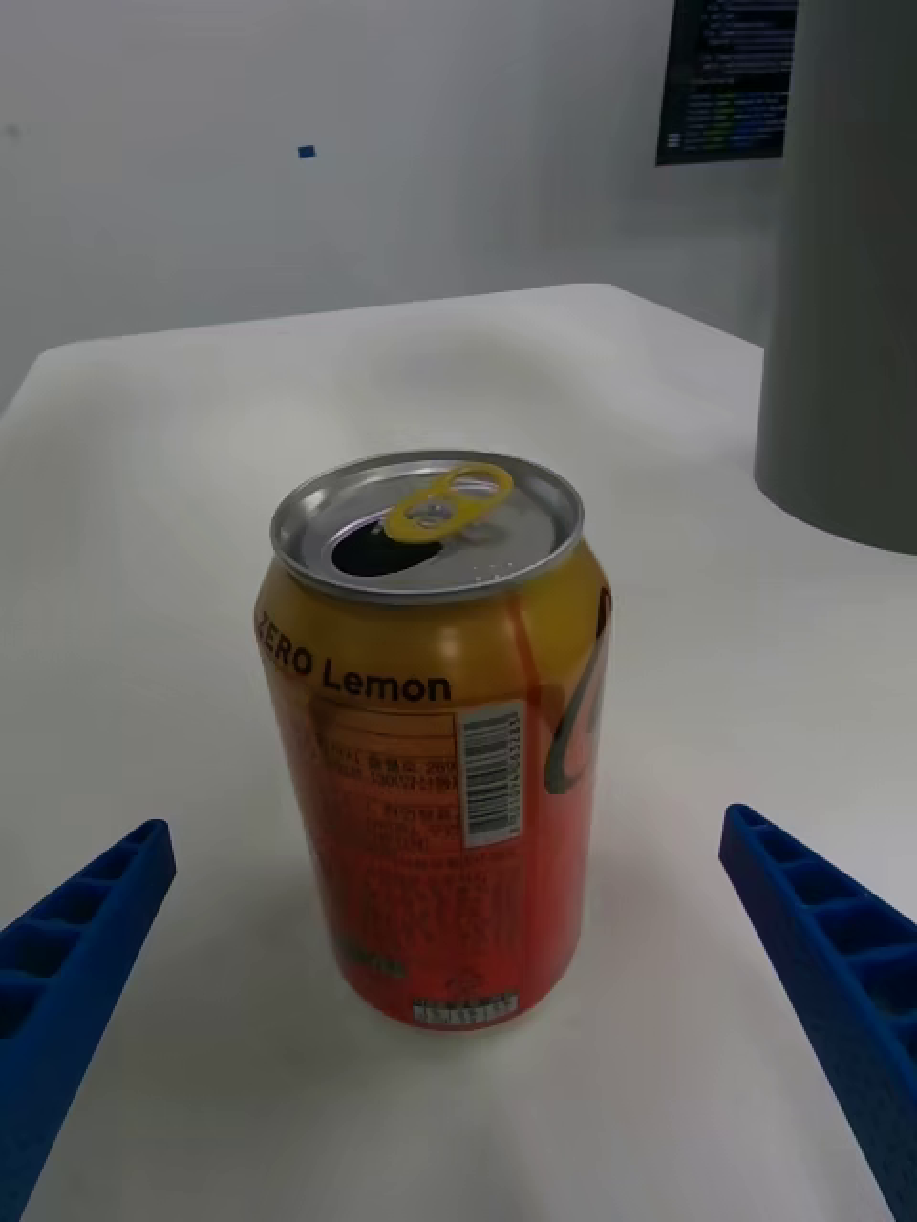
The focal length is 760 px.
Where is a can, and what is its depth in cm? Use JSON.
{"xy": [438, 673], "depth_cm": 11.5}
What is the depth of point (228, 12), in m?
1.061
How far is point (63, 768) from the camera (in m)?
0.250
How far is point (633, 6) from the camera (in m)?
1.180
